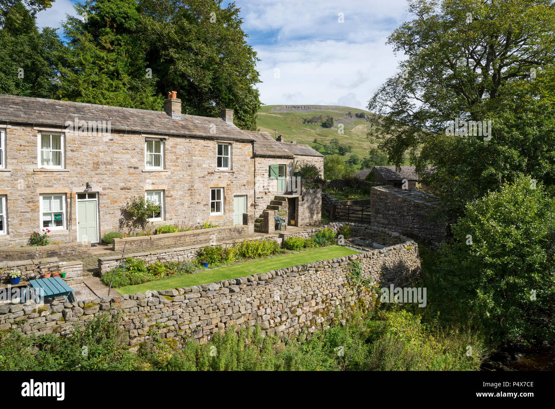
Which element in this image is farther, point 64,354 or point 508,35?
point 508,35

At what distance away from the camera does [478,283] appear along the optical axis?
40.5 ft

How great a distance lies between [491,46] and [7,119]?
2887cm

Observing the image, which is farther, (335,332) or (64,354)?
(335,332)

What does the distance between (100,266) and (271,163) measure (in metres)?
14.1

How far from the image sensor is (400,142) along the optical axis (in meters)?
28.5

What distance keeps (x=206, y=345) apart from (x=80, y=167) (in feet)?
36.6

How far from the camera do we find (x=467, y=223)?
43.1 feet

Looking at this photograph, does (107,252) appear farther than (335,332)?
Yes

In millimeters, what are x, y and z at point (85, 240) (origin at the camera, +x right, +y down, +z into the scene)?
(-9251, 1725, 15875)

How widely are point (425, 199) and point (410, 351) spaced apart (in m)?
13.8

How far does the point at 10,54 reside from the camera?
81.0ft

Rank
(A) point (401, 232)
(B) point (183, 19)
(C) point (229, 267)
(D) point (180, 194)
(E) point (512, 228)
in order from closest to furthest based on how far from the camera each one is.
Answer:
(E) point (512, 228) → (C) point (229, 267) → (D) point (180, 194) → (A) point (401, 232) → (B) point (183, 19)

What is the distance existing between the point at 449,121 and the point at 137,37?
26.6 meters

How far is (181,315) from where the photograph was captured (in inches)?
369

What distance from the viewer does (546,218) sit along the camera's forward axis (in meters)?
12.2

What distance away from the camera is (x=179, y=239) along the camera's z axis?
16328 mm

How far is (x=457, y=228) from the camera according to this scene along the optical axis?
13.8m

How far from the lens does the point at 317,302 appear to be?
1284 cm

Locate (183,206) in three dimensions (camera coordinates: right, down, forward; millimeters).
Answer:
(-5408, 123, 19047)

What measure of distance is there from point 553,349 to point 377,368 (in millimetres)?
8064

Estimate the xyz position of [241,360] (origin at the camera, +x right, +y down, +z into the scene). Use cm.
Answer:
(-96, 419, 888)

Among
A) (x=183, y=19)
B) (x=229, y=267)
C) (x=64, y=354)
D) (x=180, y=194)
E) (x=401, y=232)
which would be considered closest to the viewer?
(x=64, y=354)
